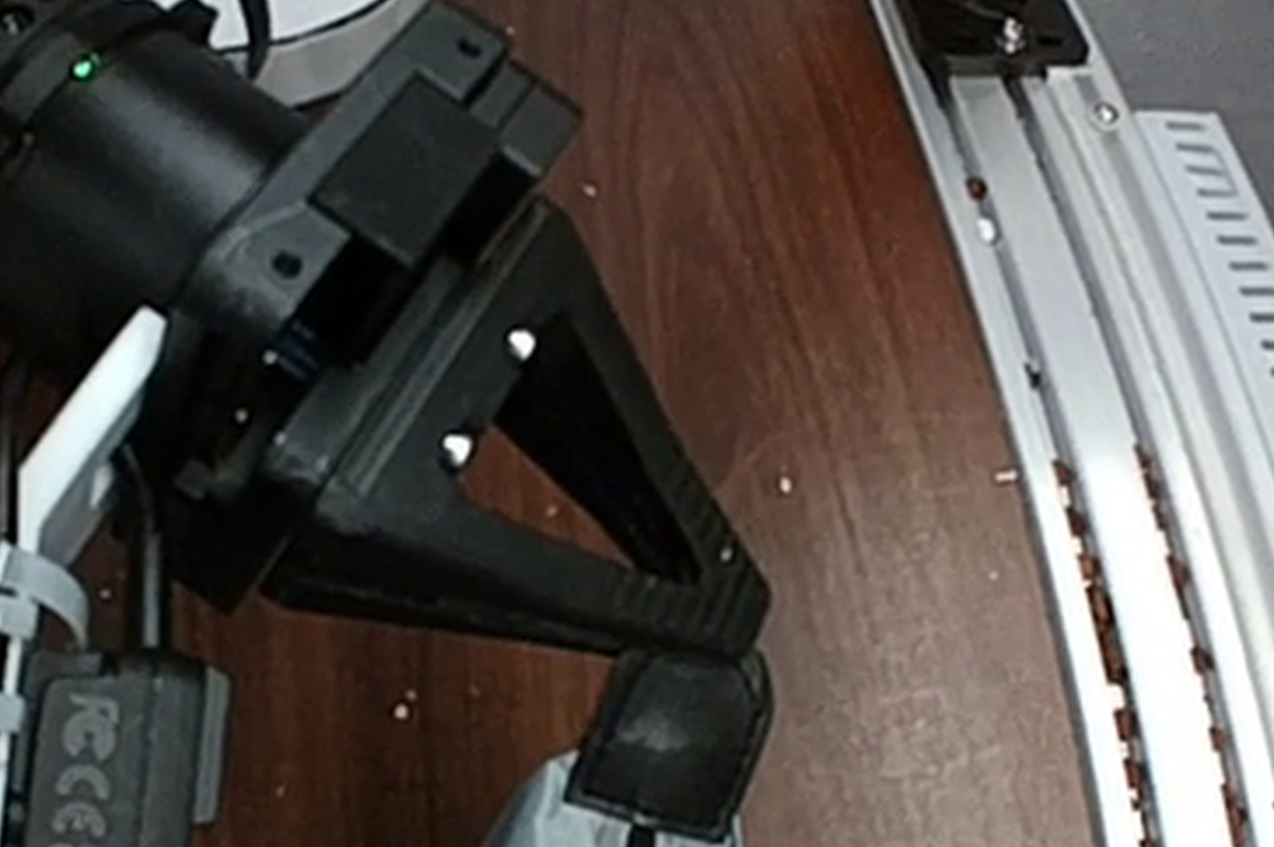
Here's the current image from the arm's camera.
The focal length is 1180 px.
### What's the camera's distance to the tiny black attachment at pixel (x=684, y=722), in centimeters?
19.3 centimeters or so.

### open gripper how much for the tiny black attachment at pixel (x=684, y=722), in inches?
About 1.1 inches across.

